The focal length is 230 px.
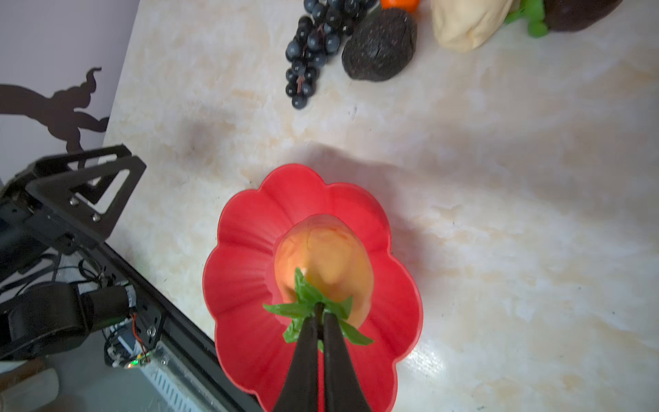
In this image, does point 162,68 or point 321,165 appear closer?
point 321,165

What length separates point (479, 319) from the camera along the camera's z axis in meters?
0.219

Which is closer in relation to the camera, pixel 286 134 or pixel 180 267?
pixel 286 134

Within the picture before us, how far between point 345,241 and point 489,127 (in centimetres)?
19.8

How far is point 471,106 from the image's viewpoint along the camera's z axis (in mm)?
233

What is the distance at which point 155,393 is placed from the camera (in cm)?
38.8

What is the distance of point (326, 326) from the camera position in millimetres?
85

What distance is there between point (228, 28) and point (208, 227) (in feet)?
1.002

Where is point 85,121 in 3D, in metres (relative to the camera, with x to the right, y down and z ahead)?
(-0.544, -0.166, 0.532)

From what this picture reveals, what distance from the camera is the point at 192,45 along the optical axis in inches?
16.24

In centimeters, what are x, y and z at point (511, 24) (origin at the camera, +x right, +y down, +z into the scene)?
(18.5, -15.7, 22.3)

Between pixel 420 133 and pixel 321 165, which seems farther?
pixel 321 165

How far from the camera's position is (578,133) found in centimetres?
19.9

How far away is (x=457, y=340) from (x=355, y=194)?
16.6cm

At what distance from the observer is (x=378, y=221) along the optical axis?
0.705ft

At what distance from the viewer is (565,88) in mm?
204

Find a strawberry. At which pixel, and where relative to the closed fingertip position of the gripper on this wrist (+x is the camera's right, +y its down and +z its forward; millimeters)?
(323, 264), offset (1, -19, 23)

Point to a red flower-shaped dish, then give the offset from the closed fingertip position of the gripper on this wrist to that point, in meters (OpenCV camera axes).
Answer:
(245,250), offset (-0.101, 0.013, 0.211)

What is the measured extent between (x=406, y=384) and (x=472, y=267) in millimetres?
133
